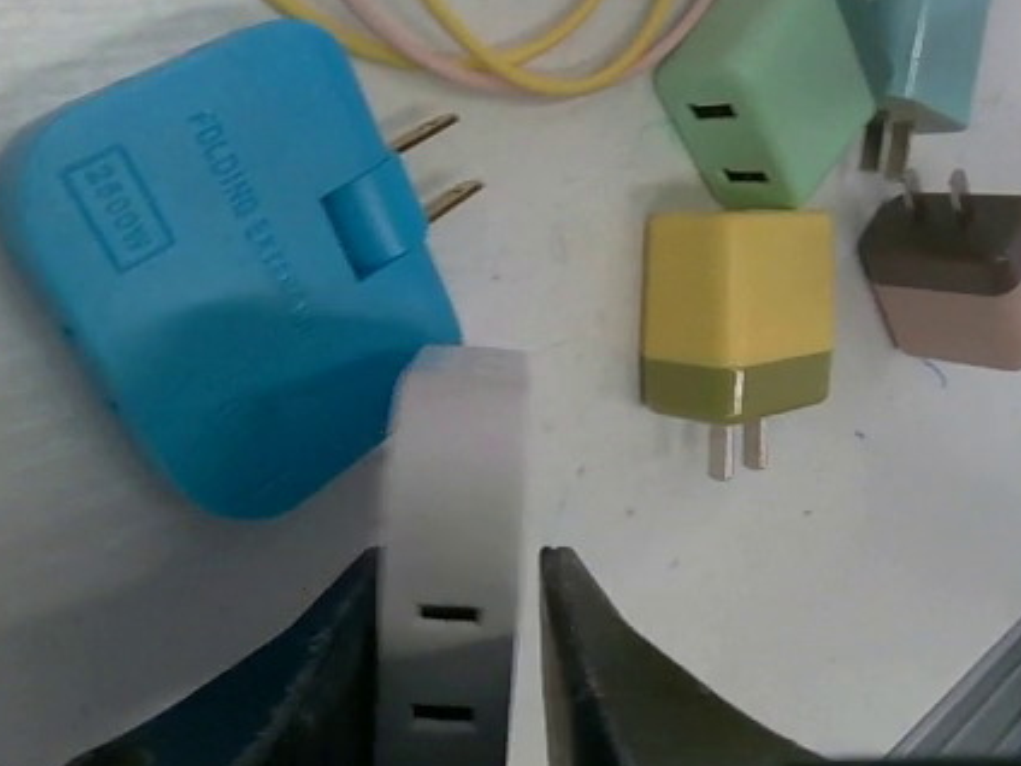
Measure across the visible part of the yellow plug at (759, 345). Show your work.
Actual size ≈ 4.4 cm
Edges: (641, 345), (831, 345)
Size in the image = 831 - 641 = 190 px
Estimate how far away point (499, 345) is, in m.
0.185
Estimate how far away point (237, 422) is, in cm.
13.5
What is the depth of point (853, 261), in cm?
26.3
